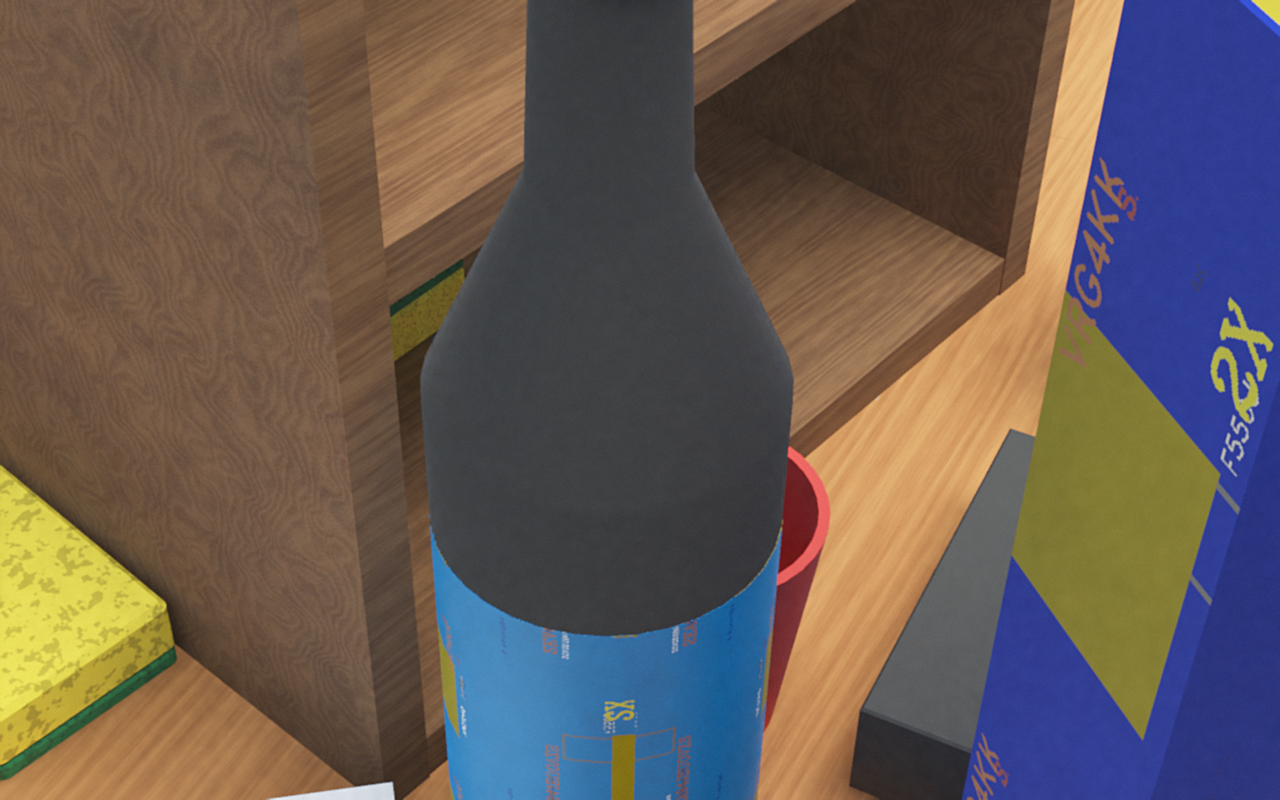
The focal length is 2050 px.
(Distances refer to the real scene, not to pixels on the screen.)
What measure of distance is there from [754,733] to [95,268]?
0.653 feet

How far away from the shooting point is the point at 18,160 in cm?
50.8

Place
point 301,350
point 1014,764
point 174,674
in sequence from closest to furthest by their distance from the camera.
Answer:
point 1014,764, point 301,350, point 174,674

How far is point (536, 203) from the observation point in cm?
37.7

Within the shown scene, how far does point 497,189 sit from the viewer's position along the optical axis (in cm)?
46.8

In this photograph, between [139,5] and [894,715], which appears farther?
[894,715]

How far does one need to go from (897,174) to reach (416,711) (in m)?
0.290

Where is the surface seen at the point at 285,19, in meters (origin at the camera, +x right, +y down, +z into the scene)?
(-0.068, -0.073, 0.395)

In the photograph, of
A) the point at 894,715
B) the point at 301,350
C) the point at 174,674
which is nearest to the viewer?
the point at 301,350

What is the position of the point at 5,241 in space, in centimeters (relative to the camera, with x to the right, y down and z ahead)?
(-16.7, -4.2, 53.9)

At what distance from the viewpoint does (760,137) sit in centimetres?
77.2

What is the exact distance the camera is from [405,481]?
0.635m

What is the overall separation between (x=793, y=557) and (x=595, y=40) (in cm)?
24.7

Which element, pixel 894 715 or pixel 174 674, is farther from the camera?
pixel 174 674

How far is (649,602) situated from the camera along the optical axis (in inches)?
16.11

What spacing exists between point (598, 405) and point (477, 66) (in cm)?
14.6

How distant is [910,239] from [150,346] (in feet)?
1.017

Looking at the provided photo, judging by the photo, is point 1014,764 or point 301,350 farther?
point 301,350

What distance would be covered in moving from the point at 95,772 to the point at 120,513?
72 mm

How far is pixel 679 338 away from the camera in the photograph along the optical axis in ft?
1.255

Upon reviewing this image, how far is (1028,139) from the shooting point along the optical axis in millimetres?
687

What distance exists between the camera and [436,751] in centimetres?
57.0

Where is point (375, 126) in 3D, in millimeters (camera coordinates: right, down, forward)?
(-62, -64, 480)
